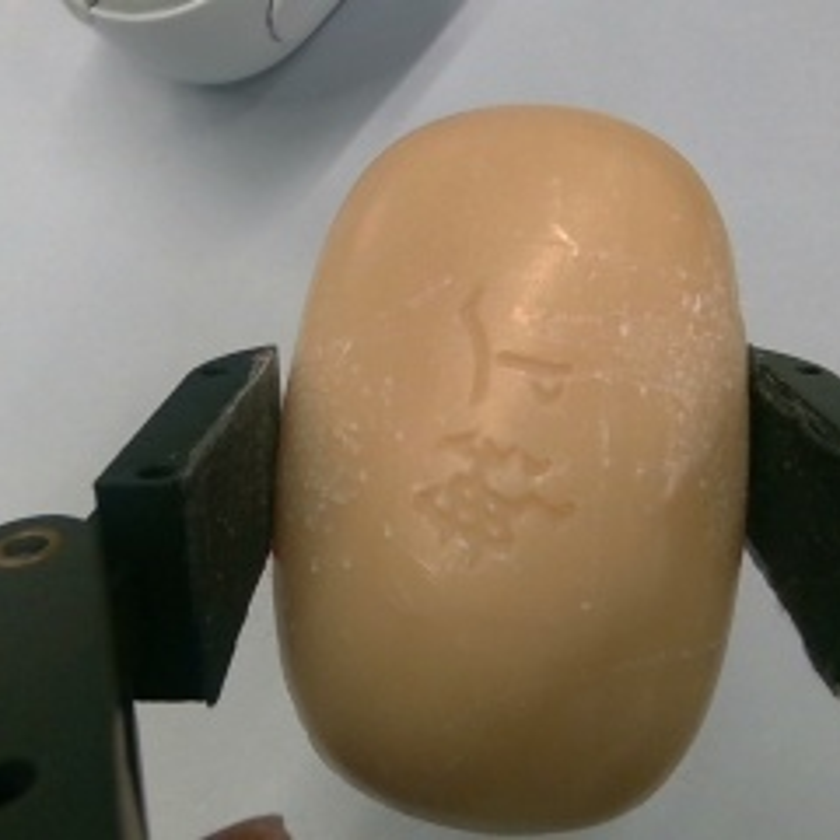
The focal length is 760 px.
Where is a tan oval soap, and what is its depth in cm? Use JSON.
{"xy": [512, 446], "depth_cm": 7.7}
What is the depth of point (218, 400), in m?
0.088
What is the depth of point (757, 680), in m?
0.184
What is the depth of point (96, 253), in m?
0.226
